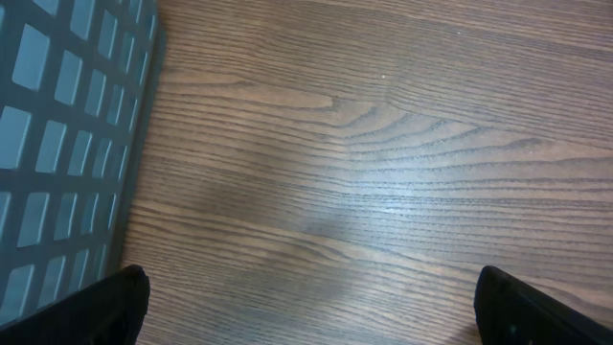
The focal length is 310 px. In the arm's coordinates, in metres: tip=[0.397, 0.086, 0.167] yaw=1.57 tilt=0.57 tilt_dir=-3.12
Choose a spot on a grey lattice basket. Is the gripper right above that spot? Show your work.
Grey lattice basket: at (81, 46)
Going straight down, the gripper lands at: (308, 236)
Error right in the image ≈ -0.121 m
Error up in the image ≈ 0.107 m
Image right, in the arm's axes = (cos(yaw), sin(yaw)) = (cos(1.57), sin(1.57)) = (0.001, 1.000)
Image up, in the arm's axes = (-sin(yaw), cos(yaw)) = (-1.000, 0.001)
Move = error right × image right + error up × image up = -0.121 × (0.001, 1.000) + 0.107 × (-1.000, 0.001) = (-0.107, -0.121) m
New position = tip + move = (0.397, 0.086) + (-0.107, -0.121) = (0.290, -0.035) m
Length of the move = √((-0.107)² + (-0.121)²) = 0.162 m
Lined up (within 0.02 m)? 0.162 ≥ 0.02, so no
